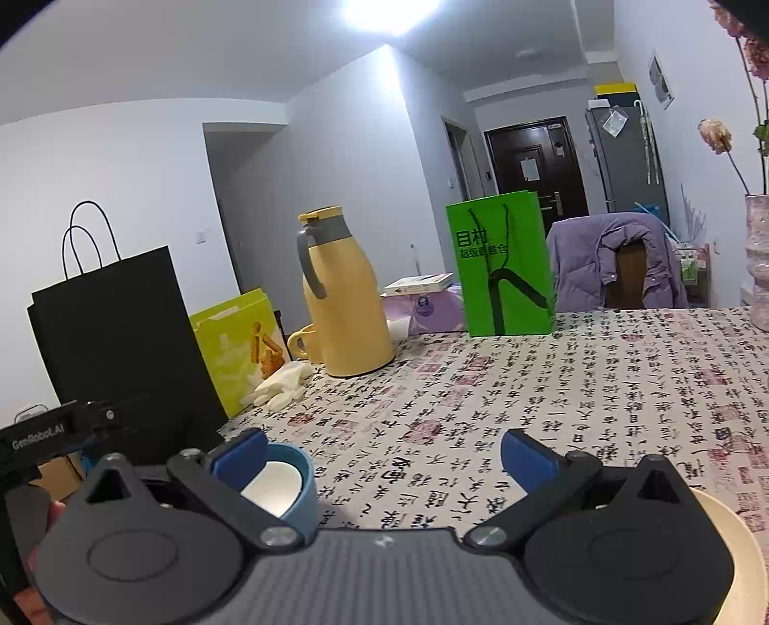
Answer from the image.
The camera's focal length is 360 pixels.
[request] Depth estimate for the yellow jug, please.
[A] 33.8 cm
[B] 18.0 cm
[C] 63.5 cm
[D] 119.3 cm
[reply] [C]
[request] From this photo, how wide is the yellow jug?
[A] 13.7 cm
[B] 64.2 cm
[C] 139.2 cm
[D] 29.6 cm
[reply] [A]
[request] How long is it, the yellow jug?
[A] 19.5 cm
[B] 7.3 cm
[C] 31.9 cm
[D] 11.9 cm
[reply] [C]
